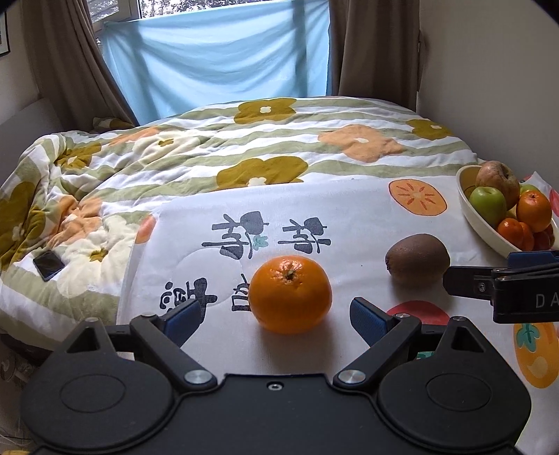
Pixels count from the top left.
To grasp the orange at 290,291, the gripper must open about 0.060 metres.
Measured point to point, the flowered quilt at 78,196 and the cloth at 173,63 are 0.962 metres apart.
